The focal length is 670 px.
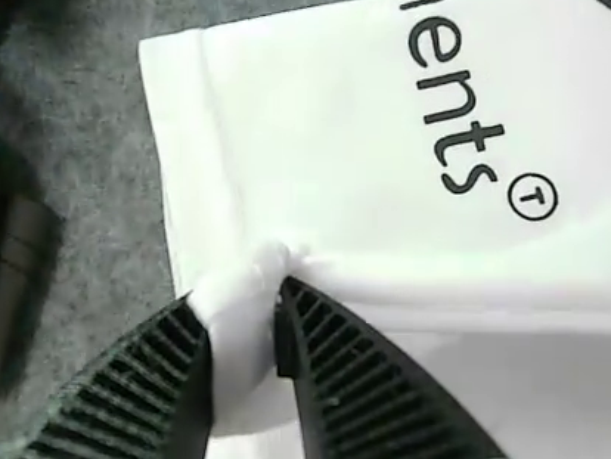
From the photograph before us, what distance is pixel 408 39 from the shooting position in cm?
16.6

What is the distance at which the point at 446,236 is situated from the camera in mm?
157

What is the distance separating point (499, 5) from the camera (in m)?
0.166

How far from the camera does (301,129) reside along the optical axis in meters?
0.166

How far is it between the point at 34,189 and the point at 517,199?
0.421 feet

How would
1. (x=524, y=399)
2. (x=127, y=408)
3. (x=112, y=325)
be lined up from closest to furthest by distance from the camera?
(x=127, y=408) → (x=524, y=399) → (x=112, y=325)

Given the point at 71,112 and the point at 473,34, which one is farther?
the point at 71,112

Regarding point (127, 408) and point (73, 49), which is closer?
point (127, 408)

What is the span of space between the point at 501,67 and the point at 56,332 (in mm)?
134

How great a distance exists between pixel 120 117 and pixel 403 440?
0.421 ft

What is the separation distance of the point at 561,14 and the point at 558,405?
0.299 feet

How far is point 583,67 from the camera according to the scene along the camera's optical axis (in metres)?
0.159

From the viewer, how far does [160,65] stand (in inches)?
7.17

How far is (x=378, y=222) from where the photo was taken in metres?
0.159

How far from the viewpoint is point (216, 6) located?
0.184 metres

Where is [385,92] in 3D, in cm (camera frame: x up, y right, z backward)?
(3.4, 2.0, -16.5)

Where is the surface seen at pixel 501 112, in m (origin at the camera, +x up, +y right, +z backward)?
(0.028, 0.047, -0.161)

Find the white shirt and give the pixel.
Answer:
[487, 272]
